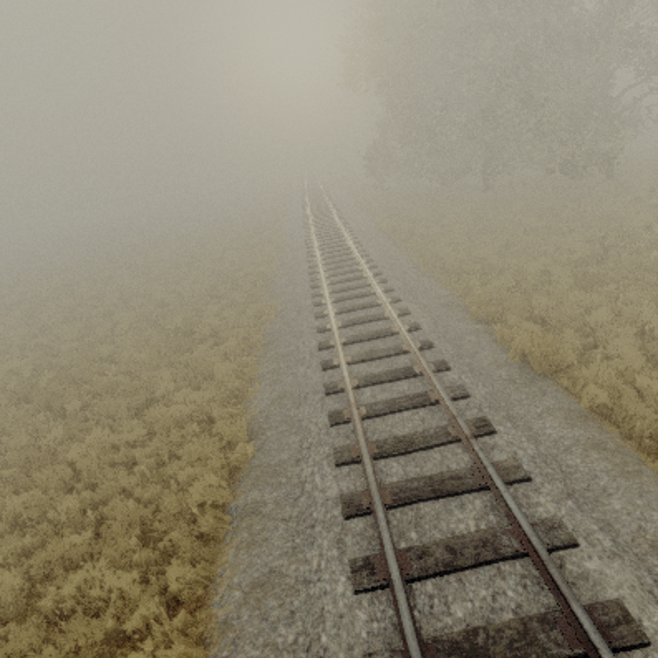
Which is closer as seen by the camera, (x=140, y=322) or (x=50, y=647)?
(x=50, y=647)

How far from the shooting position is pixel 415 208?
3199cm

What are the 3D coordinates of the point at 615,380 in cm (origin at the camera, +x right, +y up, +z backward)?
(509, -92, -931)

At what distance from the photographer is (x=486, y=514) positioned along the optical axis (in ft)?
21.0

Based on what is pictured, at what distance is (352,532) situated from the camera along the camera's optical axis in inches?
258

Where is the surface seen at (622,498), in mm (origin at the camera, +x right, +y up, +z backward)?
(3616, -2088, -6417)

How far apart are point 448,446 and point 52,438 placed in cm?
839

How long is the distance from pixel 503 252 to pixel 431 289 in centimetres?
477

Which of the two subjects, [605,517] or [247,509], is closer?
[605,517]

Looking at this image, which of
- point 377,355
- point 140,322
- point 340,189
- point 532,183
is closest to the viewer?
point 377,355

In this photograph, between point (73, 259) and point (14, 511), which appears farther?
point (73, 259)

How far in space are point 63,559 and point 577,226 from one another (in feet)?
64.2

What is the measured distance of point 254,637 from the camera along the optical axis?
18.3 ft

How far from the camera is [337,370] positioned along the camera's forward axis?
11312 millimetres

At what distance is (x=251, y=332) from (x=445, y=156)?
2391 centimetres

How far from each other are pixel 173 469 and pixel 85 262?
3257 cm

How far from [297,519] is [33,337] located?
16.9 meters

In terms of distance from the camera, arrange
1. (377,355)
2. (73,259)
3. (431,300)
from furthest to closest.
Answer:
(73,259), (431,300), (377,355)

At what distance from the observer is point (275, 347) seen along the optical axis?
13.9 m

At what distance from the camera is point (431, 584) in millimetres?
5574

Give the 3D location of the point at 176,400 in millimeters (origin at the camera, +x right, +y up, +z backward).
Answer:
(-3489, -1650, -12172)

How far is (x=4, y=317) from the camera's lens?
81.9ft
